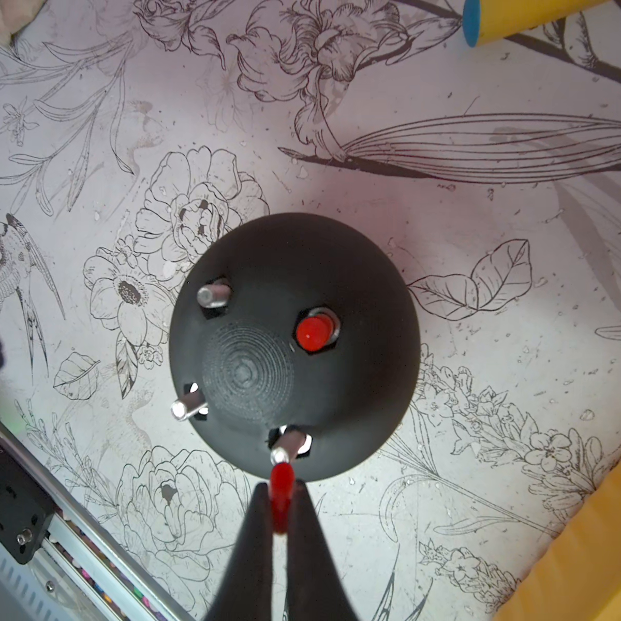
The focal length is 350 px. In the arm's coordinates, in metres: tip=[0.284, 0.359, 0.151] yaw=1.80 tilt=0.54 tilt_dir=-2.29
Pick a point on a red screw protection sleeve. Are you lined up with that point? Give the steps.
Red screw protection sleeve: at (280, 498)
Where the gripper would land: (308, 455)
Offset right in the picture ~ 0.002 m
Offset up in the picture ~ 0.006 m (measured in the arm's xy plane; from this camera angle, the point appears below the landing spot)
Picture right, in the arm's axes = (cos(yaw), sin(yaw)) = (cos(1.80), sin(1.80)) = (-0.227, 0.974)
Picture up, in the arm's axes = (-sin(yaw), cos(yaw)) = (-0.974, -0.227)
Move = offset right * picture right + offset up * picture up = 0.002 * (-0.227, 0.974) + 0.006 * (-0.974, -0.227) = (-0.006, 0.001) m
Goal = tip + move = (0.284, 0.359) + (-0.006, 0.001) = (0.278, 0.360) m
Distance to move = sqrt((-0.006)**2 + 0.001**2) = 0.006 m
Lined up (within 0.02 m)? 0.006 < 0.02, so yes
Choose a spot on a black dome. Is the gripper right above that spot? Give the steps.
Black dome: at (293, 345)
Where the gripper would land: (308, 455)
Offset right in the picture ~ -0.004 m
Offset up in the picture ~ 0.038 m
Picture right, in the arm's axes = (cos(yaw), sin(yaw)) = (cos(1.80), sin(1.80)) = (-0.227, 0.974)
Picture up, in the arm's axes = (-sin(yaw), cos(yaw)) = (-0.974, -0.227)
Move = offset right * picture right + offset up * picture up = -0.004 * (-0.227, 0.974) + 0.038 * (-0.974, -0.227) = (-0.036, -0.013) m
Goal = tip + move = (0.284, 0.359) + (-0.036, -0.013) = (0.248, 0.346) m
Distance to move = sqrt((-0.036)**2 + (-0.013)**2) = 0.038 m
Lined up (within 0.02 m)? 0.038 >= 0.02, so no
